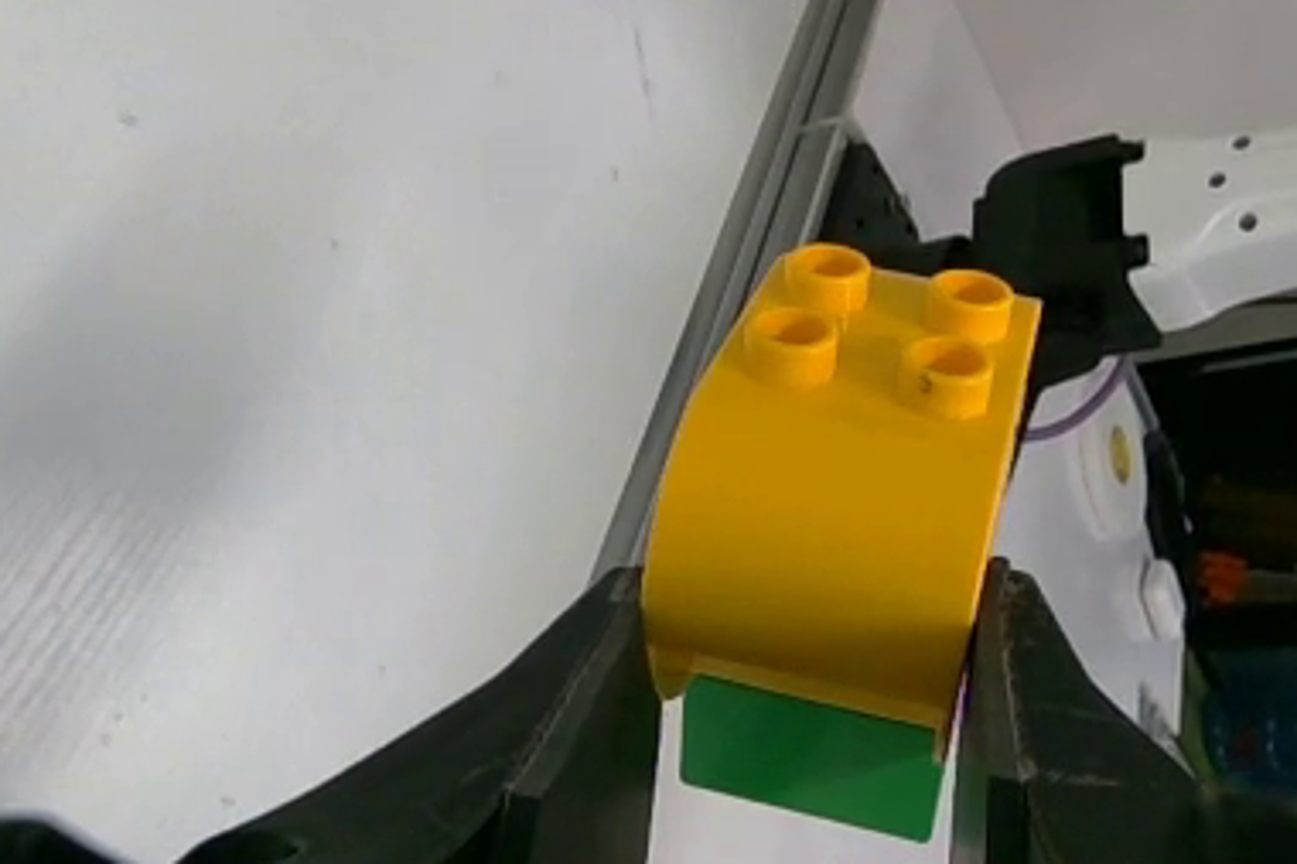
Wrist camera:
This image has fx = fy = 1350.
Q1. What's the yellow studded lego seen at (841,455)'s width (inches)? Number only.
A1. 1.2

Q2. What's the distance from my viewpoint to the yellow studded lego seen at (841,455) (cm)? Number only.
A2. 12.7

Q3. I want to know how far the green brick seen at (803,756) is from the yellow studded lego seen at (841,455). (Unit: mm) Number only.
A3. 33

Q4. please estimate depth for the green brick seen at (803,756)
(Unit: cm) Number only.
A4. 13.9

